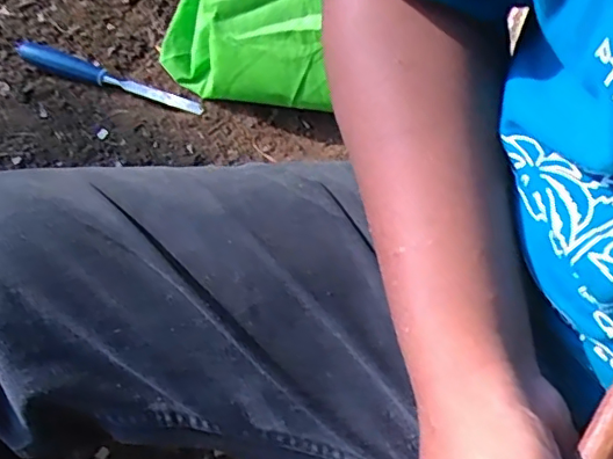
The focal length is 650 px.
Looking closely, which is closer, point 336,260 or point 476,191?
point 476,191

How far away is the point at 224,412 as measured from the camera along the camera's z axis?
0.38m

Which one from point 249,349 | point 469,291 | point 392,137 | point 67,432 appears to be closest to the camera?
point 469,291

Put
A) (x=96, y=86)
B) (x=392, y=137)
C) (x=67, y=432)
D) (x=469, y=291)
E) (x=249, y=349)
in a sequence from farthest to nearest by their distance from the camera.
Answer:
(x=96, y=86), (x=67, y=432), (x=249, y=349), (x=392, y=137), (x=469, y=291)

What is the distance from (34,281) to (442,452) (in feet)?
0.82

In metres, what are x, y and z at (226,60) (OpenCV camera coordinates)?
(-0.077, -0.163, 0.631)

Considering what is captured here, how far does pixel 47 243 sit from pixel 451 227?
0.747 ft

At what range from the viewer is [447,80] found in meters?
0.29

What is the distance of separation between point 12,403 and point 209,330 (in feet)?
0.42

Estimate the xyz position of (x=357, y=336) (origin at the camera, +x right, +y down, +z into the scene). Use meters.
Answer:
(0.028, 0.059, 0.360)

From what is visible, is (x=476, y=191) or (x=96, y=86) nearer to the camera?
(x=476, y=191)

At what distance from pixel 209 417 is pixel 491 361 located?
193 millimetres

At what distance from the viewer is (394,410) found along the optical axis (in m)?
0.36

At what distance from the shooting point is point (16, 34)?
79.2 cm

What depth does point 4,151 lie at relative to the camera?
716mm

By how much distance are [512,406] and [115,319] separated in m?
0.23

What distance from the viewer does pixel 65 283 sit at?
0.36 metres

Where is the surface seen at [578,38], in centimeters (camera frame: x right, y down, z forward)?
(9.5, -6.6, 22.9)

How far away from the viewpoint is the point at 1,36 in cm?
79.5

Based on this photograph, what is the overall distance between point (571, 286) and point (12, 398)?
1.020 feet

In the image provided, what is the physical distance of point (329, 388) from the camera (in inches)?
14.24

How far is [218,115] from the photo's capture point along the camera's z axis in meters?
0.69

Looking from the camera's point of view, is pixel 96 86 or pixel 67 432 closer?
pixel 67 432
